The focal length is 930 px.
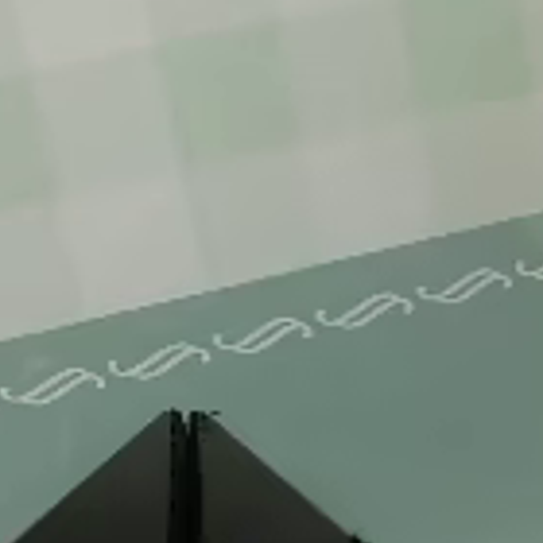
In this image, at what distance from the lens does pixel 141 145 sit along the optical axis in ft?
0.947

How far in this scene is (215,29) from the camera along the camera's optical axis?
0.949 ft

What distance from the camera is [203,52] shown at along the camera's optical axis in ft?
0.949

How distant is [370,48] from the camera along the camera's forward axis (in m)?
0.300

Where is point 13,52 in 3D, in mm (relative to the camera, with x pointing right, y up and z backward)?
(-77, 66, -277)

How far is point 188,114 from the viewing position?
0.291 m

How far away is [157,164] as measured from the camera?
290 millimetres

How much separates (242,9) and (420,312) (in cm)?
11.4

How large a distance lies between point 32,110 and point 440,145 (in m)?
0.130

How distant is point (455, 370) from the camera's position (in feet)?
1.046

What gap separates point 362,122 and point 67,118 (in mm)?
93

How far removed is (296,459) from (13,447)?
0.093 meters

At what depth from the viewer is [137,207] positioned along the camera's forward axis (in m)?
0.291

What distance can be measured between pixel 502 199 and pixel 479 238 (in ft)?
0.048

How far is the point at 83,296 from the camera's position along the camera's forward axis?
0.952 feet

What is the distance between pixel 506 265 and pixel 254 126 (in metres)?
0.097

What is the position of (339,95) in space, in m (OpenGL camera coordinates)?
(0.021, 0.056, -0.300)

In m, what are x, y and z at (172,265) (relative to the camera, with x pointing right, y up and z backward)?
(-0.031, 0.002, -0.295)
